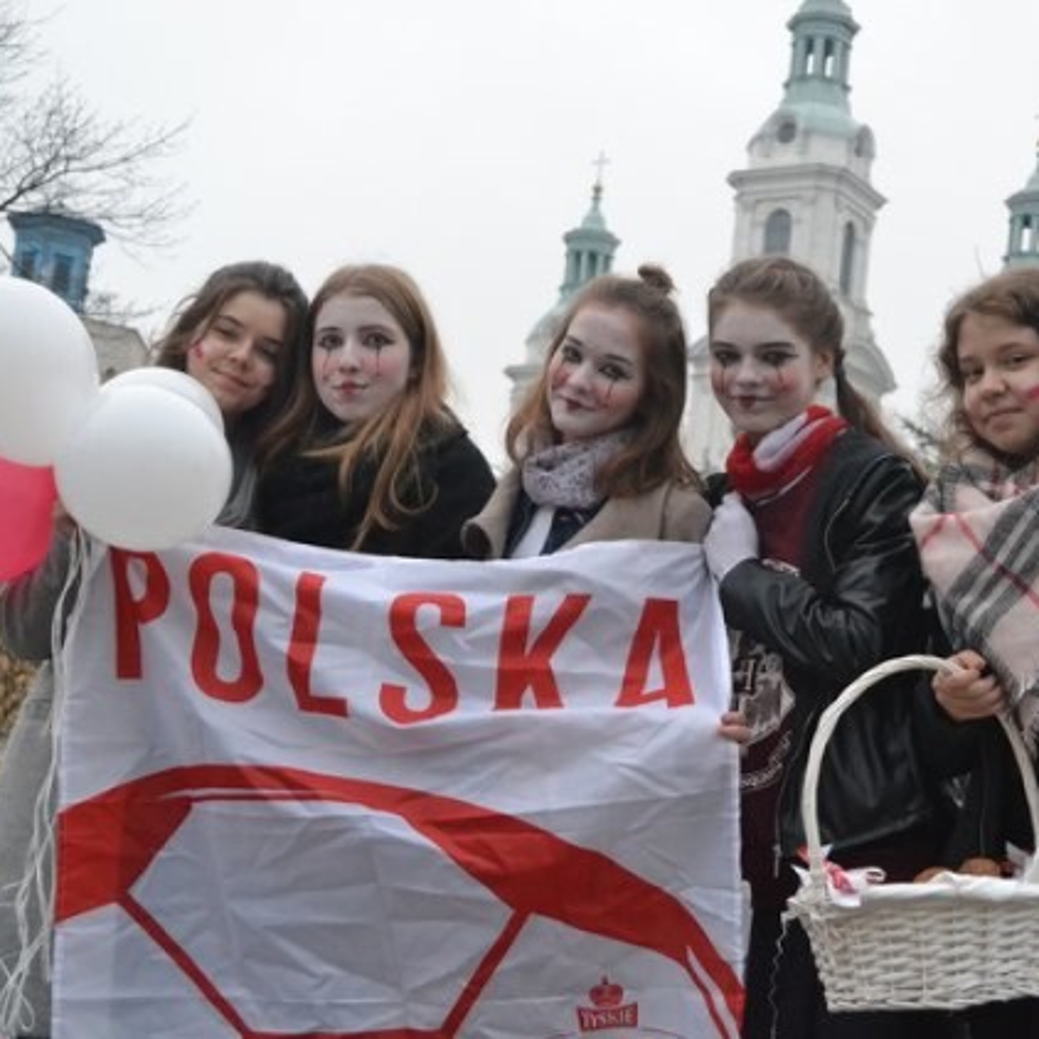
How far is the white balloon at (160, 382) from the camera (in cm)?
425.8
